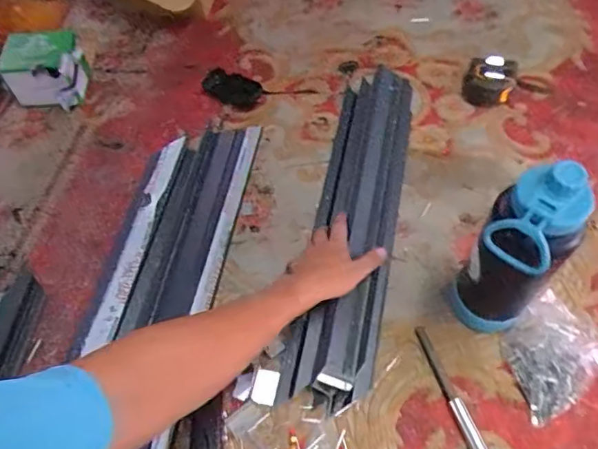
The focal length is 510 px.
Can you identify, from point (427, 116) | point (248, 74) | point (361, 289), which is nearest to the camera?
point (361, 289)

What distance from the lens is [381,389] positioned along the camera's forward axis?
2.157 ft

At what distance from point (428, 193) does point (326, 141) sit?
19.4 cm

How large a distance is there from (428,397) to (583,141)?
0.496m

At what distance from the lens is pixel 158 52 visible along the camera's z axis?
0.999 m

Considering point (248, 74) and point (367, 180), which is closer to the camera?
point (367, 180)

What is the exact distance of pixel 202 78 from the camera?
0.978m

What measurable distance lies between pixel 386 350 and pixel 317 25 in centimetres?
67.3

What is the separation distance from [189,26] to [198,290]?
21.81 inches

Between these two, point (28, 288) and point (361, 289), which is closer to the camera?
point (361, 289)

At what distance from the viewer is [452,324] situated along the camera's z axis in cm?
69.3

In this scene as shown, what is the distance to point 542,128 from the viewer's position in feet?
2.774

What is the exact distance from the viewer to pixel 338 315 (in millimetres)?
649

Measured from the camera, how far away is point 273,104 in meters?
0.921

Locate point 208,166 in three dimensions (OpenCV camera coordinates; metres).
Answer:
(-0.145, -0.092, 0.812)

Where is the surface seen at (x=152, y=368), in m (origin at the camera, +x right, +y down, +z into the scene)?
(-0.120, 0.118, 0.415)

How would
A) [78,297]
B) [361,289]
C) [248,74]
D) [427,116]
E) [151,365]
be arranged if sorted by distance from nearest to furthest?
[151,365] < [361,289] < [78,297] < [427,116] < [248,74]

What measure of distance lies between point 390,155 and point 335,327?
0.938 feet

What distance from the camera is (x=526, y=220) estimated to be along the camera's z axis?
0.461 m

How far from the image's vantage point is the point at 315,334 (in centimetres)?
65.3

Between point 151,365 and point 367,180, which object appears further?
point 367,180

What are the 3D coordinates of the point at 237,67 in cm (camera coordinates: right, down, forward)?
(-11.8, -30.2, 97.3)

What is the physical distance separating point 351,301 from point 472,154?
1.174ft
